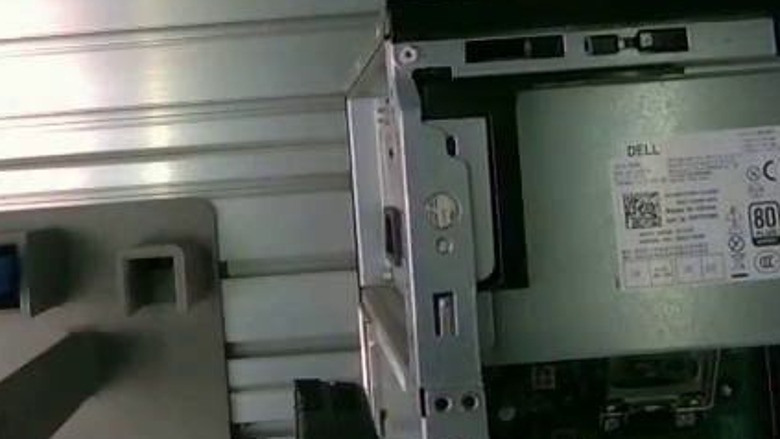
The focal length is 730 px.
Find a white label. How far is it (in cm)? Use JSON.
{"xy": [775, 200], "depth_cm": 20.2}
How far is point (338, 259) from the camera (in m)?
0.360
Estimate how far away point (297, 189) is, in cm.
36.3
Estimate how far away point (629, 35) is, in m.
0.196
